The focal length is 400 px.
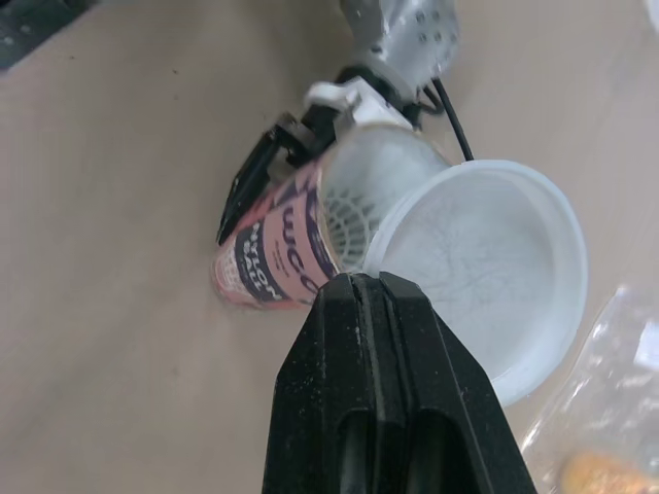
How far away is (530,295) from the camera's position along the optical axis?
0.119 m

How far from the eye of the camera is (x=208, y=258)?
25.4cm

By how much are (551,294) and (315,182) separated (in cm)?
8.2

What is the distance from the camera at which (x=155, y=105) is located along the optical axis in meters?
0.241

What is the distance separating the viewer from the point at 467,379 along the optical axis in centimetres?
6.4

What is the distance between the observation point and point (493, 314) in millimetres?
122

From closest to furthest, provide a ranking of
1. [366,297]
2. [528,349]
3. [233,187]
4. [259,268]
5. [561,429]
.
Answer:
[366,297] < [528,349] < [259,268] < [233,187] < [561,429]

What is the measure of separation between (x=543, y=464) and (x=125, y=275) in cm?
40.4

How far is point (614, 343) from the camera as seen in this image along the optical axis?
437mm

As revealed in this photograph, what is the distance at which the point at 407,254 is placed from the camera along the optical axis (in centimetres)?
12.0

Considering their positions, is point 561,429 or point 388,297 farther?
point 561,429

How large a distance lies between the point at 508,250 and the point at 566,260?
0.052ft

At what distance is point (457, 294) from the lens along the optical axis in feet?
0.405

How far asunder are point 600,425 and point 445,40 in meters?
0.392

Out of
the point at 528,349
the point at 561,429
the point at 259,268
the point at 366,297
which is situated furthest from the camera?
the point at 561,429

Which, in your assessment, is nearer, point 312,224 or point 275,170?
point 312,224

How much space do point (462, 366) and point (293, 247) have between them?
94 mm

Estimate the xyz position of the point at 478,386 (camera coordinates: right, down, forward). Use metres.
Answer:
(0.023, 0.022, 0.063)

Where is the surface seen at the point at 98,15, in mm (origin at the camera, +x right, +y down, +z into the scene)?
(-133, -132, 229)

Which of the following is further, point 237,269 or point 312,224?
point 237,269

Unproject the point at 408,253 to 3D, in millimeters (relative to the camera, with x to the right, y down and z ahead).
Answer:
(23, 2, 120)

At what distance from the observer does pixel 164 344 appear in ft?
0.789

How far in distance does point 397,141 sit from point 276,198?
56mm
